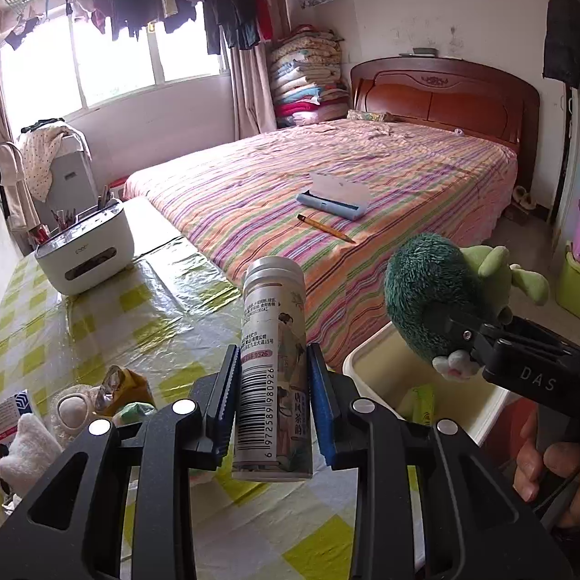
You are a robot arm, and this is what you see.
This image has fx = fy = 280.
width of the tall cylindrical bottle: 25 millimetres
the tall cylindrical bottle vs the crumpled yellow packet nearer: the tall cylindrical bottle
